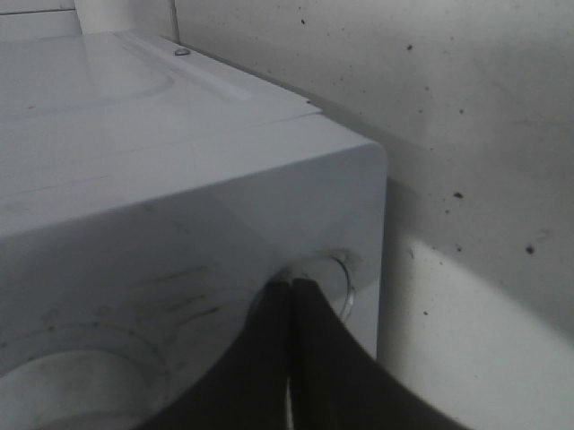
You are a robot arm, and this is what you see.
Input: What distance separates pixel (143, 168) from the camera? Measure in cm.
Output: 10.7
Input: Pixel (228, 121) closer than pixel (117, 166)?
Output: No
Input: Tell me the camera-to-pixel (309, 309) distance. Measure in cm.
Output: 9.8
